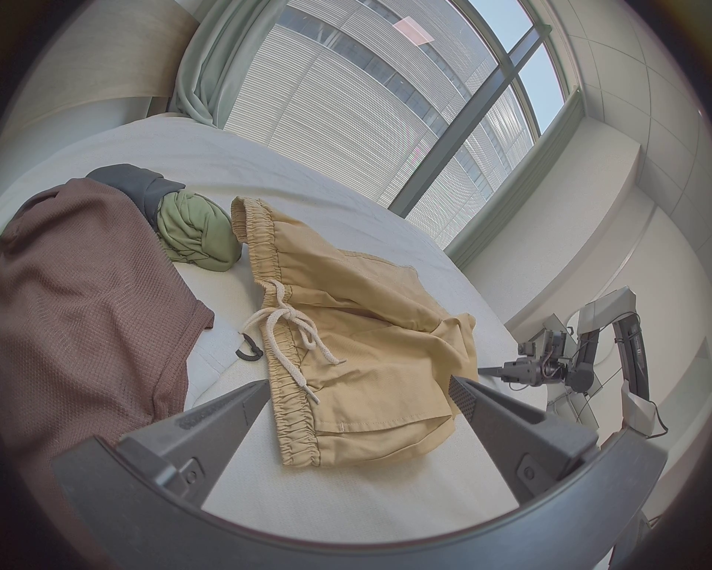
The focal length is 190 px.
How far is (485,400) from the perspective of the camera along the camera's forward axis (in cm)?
6.1

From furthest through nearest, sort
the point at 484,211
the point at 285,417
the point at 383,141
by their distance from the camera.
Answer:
the point at 484,211 → the point at 383,141 → the point at 285,417

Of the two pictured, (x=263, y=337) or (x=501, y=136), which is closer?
(x=263, y=337)

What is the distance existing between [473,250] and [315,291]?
2042 millimetres

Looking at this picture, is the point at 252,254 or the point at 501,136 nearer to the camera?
the point at 252,254

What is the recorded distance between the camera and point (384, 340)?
0.245 m

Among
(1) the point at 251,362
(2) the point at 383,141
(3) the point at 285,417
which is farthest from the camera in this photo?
(2) the point at 383,141

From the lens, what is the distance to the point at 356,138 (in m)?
1.025

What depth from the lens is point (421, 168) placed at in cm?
126.2

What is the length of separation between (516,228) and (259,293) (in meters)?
2.275

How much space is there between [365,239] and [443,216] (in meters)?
1.388

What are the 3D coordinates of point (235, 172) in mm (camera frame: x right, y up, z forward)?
(-300, 283, 385)

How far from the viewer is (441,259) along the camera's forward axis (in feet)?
3.580

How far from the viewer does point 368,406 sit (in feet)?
0.522

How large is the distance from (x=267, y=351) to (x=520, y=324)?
2.657 metres

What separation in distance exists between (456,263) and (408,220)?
29.55 inches

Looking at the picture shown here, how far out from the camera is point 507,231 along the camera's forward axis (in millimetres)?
1610

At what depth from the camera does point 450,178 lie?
4.321 feet

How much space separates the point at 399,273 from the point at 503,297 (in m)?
1.766

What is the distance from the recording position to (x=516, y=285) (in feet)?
4.981

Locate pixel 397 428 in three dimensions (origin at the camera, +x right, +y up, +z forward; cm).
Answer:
(3.8, -13.0, 14.7)

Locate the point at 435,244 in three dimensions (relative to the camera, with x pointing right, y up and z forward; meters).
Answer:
(0.601, 0.306, 1.360)

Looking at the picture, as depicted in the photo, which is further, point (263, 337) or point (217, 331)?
point (263, 337)
